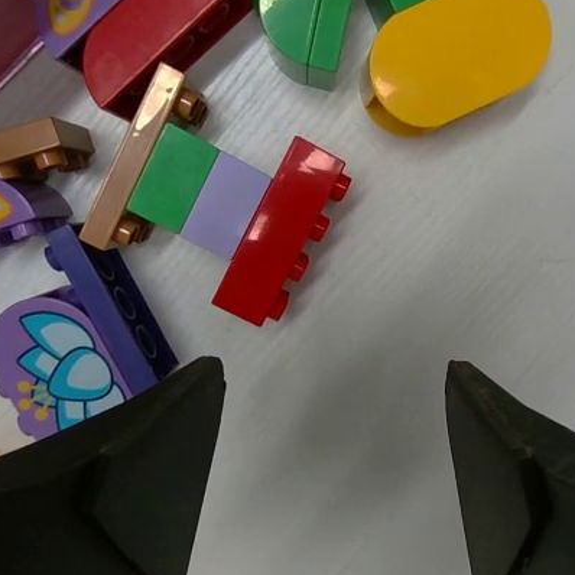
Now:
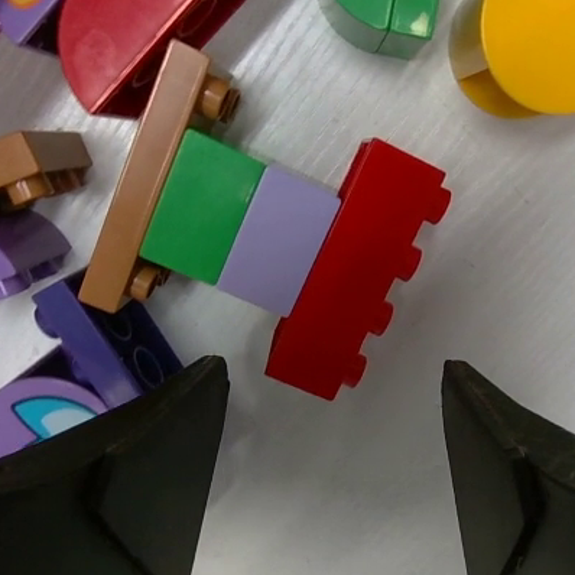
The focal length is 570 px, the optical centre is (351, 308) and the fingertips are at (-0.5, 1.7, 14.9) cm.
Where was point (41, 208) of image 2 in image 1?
[53, 182]
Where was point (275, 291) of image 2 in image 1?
[221, 240]
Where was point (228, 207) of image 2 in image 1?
[192, 177]
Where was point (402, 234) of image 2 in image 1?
[314, 205]
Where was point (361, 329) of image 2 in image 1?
[283, 274]
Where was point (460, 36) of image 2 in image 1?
[363, 74]
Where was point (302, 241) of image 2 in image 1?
[242, 206]
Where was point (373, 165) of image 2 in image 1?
[295, 155]
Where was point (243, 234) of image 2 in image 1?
[201, 198]
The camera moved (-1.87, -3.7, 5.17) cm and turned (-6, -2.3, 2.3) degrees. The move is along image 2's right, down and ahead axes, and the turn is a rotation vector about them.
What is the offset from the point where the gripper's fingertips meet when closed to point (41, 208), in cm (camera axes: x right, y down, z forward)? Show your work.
Match in image 1: (53, 182)
Lens distortion: small
Without the rotation = (53, 182) rotated by (6, 2.3, -2.3) degrees = (68, 133)
Disparity in y = 133 − 208 = -75 px
Pixels from centre = 133 − 308 = -175 px
Depth = (focal length × move down − pixels from centre × move ahead) / disparity = (570 × (-3.7) − (-175) × 5.17) / (-75) = (-2109 − (-904.75)) / (-75) = -1204.25 / (-75) = 16.1 cm
Right of the camera = (x − centre x) × depth / focal length = (41 − 351) × 16.1 / 570 = -8.8 cm
Down from the camera = (y − centre y) × depth / focal length = (208 − 308) × 16.1 / 570 = -2.8 cm
Offset = (right, down, depth) − fingertips = (-8.8, -2.8, 16.1) − (-0.5, 1.7, 14.9) = (-8.3, -4.5, 1.2) cm
If I closed now, would that point be between the fingertips? no
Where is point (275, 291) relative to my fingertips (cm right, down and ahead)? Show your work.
Match in image 1: (221, 240)
Lens distortion: small
Without the rotation = (221, 240) rotated by (6, 2.3, -2.3) degrees = (239, 184)
Disparity in y = 184 − 291 = -107 px
Pixels from centre = 184 − 308 = -124 px
Depth = (focal length × move down − pixels from centre × move ahead) / disparity = (570 × (-3.7) − (-124) × 5.17) / (-107) = (-2109 − (-641.08)) / (-107) = -1467.92 / (-107) = 13.7 cm
Right of the camera = (x − centre x) × depth / focal length = (275 − 351) × 13.7 / 570 = -1.8 cm
Down from the camera = (y − centre y) × depth / focal length = (291 − 308) × 13.7 / 570 = -0.4 cm
Offset = (right, down, depth) − fingertips = (-1.8, -0.4, 13.7) − (-0.5, 1.7, 14.9) = (-1.3, -2.1, -1.2) cm
If I closed now, would that point be between the fingertips? no
